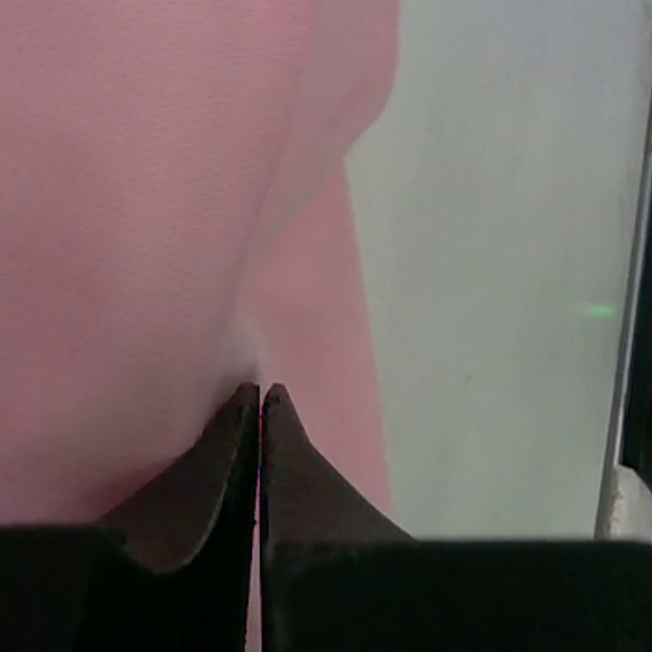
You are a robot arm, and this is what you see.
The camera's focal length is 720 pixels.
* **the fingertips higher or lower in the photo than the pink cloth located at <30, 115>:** lower
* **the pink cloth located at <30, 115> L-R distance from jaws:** left by 3 cm
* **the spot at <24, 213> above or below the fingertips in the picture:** above
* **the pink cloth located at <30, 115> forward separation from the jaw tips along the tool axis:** 1 cm
